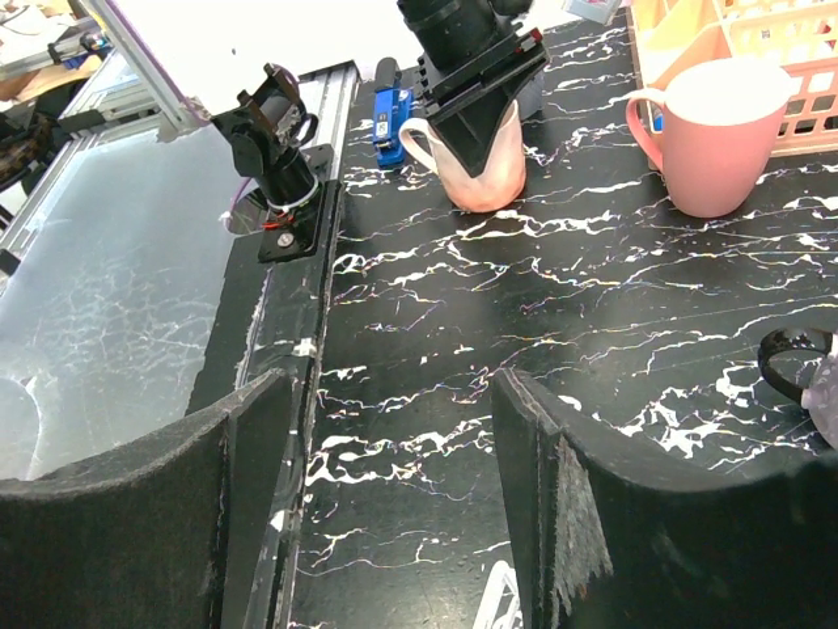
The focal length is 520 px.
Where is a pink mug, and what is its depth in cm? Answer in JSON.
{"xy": [723, 108], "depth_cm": 36.9}
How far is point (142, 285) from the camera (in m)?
0.619
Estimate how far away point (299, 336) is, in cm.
49.8
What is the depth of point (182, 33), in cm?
46.5
